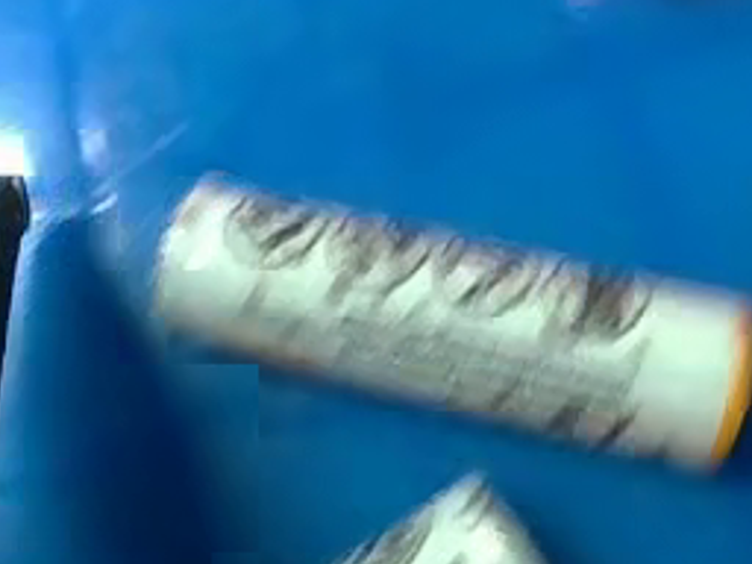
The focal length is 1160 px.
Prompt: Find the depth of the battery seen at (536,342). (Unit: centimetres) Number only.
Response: 9.6

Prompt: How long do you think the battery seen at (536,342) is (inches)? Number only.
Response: 2.0

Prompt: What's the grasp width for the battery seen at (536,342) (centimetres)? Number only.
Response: 1.4

